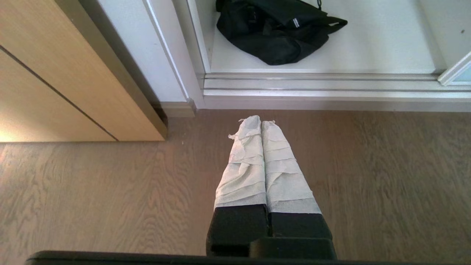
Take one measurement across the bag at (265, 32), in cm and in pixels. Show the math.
True size ≈ 38.8 cm
Endpoints: (220, 32), (334, 32)
Apparent size = 334 - 220 = 114 px
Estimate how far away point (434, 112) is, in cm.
76.2
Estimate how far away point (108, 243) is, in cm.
64.0
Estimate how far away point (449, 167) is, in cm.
68.7
